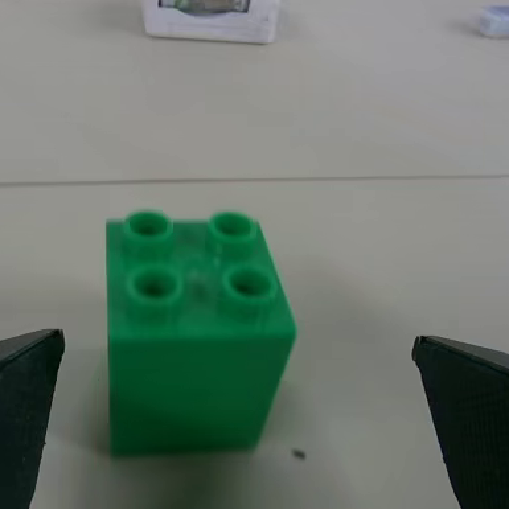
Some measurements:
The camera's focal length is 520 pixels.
Work out how long the green cube is.
About 4.8 cm
Quick check: the green cube wider than 2 cm? True or false?
True
What's the camera depth reading for the green cube?
About 9.0 cm
